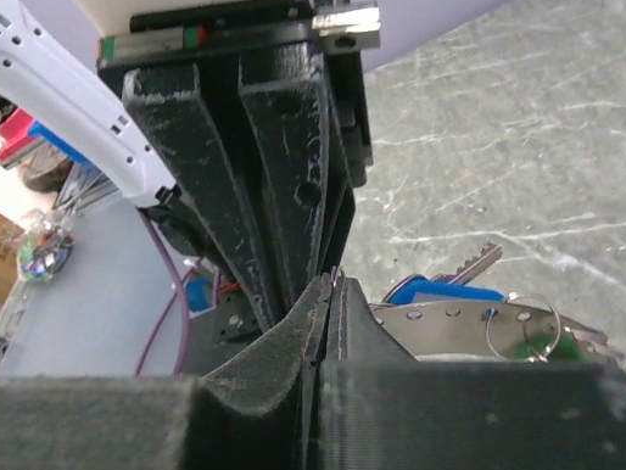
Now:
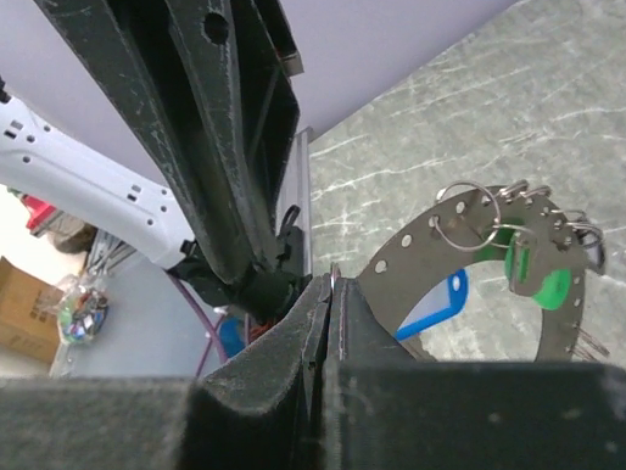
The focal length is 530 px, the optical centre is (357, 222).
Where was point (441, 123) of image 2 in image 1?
[444, 100]
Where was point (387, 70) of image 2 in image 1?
[395, 40]
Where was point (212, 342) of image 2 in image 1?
[177, 296]
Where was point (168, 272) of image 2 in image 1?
[141, 211]
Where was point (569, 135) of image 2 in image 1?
[575, 126]
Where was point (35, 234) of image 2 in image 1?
[5, 166]
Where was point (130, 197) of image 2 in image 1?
[114, 129]
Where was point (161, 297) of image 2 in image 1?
[129, 242]
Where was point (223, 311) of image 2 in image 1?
[193, 263]
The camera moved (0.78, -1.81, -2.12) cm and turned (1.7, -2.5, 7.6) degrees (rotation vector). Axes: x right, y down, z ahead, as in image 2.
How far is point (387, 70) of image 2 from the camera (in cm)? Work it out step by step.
Match in image 1: (395, 40)
Lens distortion: small
Corrected for the turn = (395, 40) rotated by (-1.7, 2.5, -7.6) degrees = (395, 52)
Shift in y = 52 - 70 = -18 px
Pixels from centre = 52 - 222 = -170 px
Depth = (focal length * move down - pixels from centre * move ahead) / shift = (530 * (-1.81) - (-170) * (-2.12)) / (-18) = (-959.3 - 360.4) / (-18) = -1319.7 / (-18) = 73.3 cm
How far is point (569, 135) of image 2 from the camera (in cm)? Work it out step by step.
Match in image 1: (575, 126)
Lens distortion: small
Corrected for the turn = (575, 126) rotated by (-1.7, 2.5, -7.6) degrees = (587, 111)
Shift in y = 111 - 135 = -24 px
Pixels from centre = 111 - 222 = -111 px
Depth = (focal length * move down - pixels from centre * move ahead) / shift = (530 * (-1.81) - (-111) * (-2.12)) / (-24) = (-959.3 - 235.32) / (-24) = -1194.62 / (-24) = 49.8 cm
